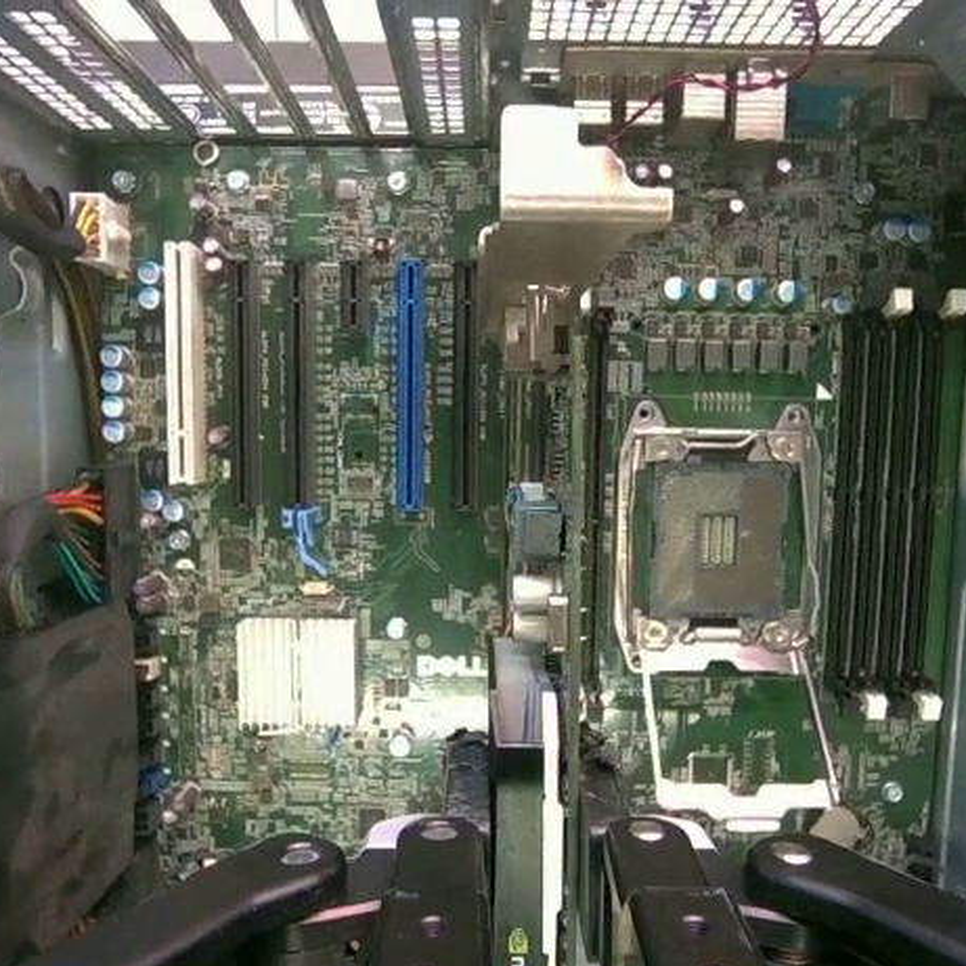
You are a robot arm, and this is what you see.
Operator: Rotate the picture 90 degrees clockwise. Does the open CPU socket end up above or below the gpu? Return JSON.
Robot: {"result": "below"}
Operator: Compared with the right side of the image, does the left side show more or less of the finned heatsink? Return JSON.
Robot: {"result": "more"}
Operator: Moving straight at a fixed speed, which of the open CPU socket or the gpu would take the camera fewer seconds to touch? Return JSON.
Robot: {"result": "the gpu"}
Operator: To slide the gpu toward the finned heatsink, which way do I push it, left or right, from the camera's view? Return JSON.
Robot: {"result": "left"}
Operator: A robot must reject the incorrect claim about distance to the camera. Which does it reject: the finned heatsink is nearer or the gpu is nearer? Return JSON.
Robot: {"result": "the finned heatsink is nearer"}
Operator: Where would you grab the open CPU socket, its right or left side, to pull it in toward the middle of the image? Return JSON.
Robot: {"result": "left"}
